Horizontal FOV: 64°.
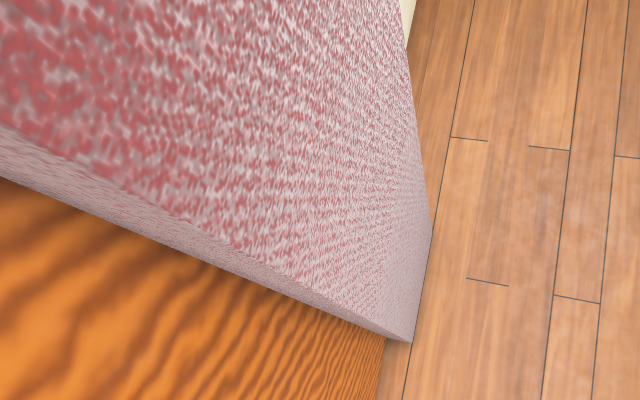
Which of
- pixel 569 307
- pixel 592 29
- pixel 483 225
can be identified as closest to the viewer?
pixel 569 307

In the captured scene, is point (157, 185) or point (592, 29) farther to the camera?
point (592, 29)

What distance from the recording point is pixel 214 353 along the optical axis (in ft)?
1.54

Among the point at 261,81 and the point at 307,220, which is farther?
the point at 307,220

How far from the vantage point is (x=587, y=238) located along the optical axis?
158.6 centimetres

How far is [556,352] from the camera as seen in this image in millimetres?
1512

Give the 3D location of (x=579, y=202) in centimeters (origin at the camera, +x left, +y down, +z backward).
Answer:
(-82.8, 0.8, -162.3)

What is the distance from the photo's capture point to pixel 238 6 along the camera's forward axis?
0.25 metres

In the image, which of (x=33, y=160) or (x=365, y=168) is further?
(x=365, y=168)

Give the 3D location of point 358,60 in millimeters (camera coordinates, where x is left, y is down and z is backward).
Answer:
(-37, -133, -484)

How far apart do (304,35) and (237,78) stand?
0.10 metres

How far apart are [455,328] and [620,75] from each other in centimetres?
101.7

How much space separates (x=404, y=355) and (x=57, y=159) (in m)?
1.57

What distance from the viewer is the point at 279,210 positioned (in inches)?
13.78

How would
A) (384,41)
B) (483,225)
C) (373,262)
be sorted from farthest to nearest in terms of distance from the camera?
(483,225)
(373,262)
(384,41)

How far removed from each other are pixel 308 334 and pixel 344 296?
0.20 meters

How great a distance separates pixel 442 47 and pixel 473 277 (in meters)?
0.86

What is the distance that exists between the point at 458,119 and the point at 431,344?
0.78 m

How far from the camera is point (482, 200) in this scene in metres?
1.70

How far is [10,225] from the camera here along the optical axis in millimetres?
242

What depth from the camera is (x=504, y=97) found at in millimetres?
1788

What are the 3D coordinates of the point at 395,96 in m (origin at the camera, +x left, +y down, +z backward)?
(-0.103, -0.141, -0.693)

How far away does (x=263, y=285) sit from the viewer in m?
0.55
